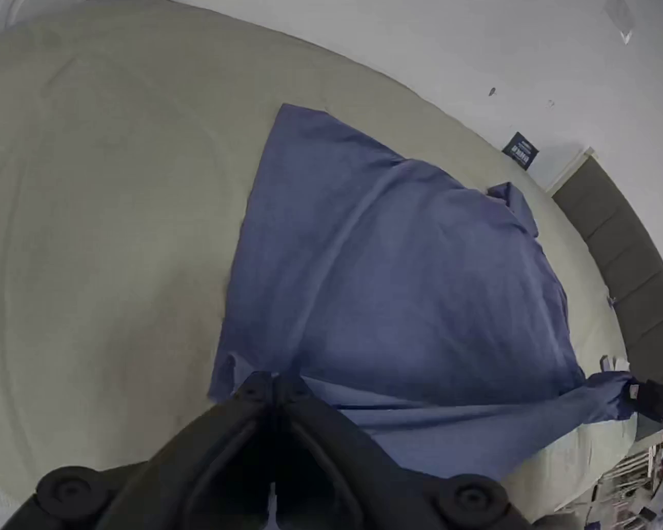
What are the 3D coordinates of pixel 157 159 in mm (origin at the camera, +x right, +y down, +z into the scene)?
(-159, -100, 225)

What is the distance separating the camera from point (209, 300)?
0.621 ft

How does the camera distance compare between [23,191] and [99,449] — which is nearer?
[99,449]

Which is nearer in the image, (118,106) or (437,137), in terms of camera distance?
(118,106)

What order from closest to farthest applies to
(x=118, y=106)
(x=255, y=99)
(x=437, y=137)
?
(x=118, y=106) < (x=255, y=99) < (x=437, y=137)

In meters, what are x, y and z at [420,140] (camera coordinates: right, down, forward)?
(0.194, -0.254, 0.562)

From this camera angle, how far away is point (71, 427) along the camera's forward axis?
0.104 m

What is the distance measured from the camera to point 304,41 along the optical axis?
0.761m

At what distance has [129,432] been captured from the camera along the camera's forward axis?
123 millimetres

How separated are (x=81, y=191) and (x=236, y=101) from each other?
0.240 meters

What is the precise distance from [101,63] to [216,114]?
0.748 ft

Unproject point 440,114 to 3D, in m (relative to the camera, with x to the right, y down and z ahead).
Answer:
(0.393, -0.504, 0.881)

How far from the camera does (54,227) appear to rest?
14.9 centimetres

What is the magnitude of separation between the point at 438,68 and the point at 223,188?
1025 mm

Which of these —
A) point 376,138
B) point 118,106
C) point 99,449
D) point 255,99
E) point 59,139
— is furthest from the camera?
point 376,138

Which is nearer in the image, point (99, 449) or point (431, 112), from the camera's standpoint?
point (99, 449)

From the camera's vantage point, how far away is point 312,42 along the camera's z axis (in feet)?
2.655

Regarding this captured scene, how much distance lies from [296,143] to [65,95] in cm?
30.4

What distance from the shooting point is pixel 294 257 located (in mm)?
238

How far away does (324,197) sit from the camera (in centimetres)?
29.1

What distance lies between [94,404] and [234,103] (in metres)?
0.365

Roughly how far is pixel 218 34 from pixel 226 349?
0.690 meters

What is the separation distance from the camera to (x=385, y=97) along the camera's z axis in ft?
2.175
